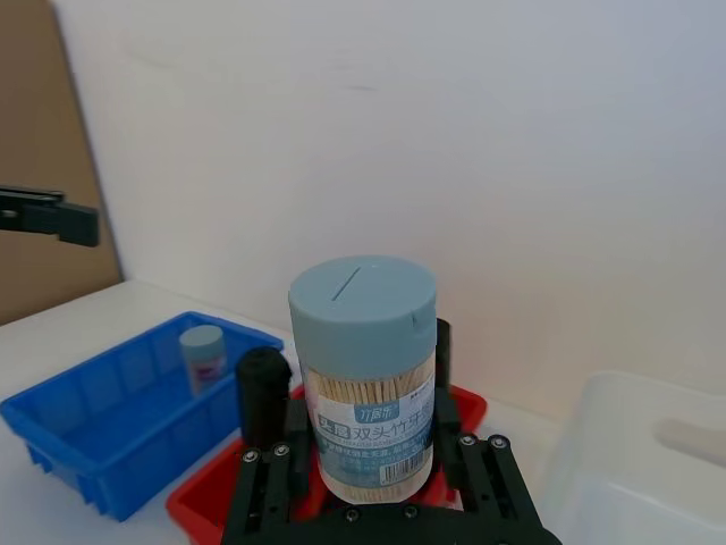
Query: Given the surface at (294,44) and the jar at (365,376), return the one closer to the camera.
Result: The jar at (365,376) is nearer.
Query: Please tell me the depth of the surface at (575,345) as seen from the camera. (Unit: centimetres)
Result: Around 46.1 centimetres.
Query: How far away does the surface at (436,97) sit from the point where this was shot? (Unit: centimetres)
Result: I'd estimate 45.2 centimetres.
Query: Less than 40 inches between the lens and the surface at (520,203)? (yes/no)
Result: Yes
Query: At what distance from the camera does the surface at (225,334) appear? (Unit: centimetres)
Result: The camera is 57.4 centimetres from the surface at (225,334).
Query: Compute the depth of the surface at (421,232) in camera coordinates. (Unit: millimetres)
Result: It's roughly 514 millimetres from the lens.
